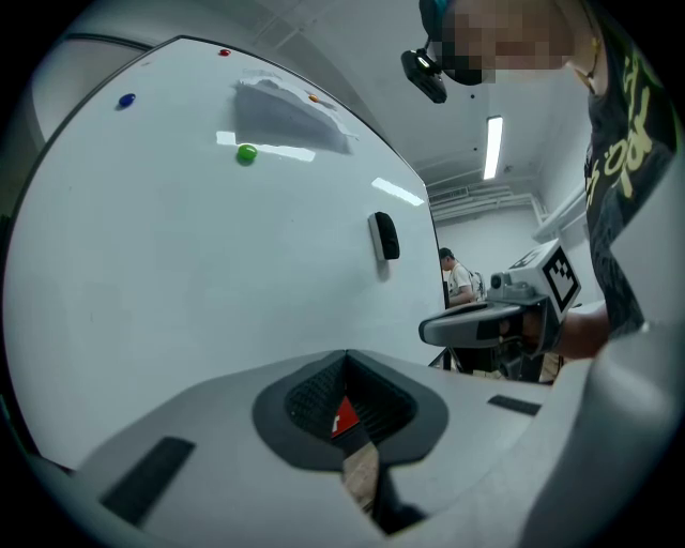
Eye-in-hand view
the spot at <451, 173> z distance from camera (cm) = 283
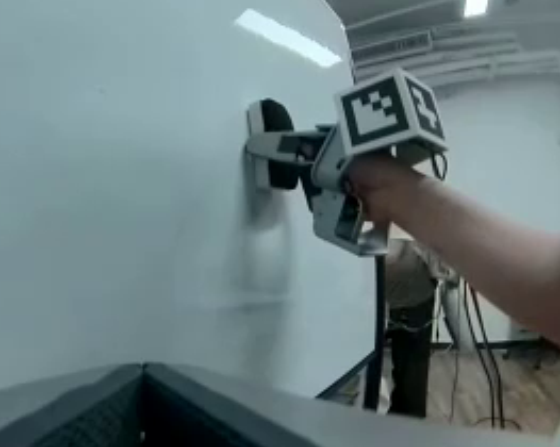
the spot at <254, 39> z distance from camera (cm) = 45
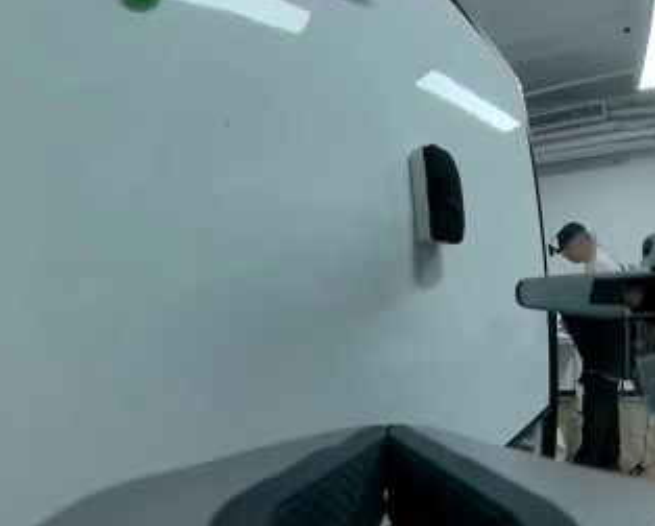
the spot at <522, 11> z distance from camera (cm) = 205
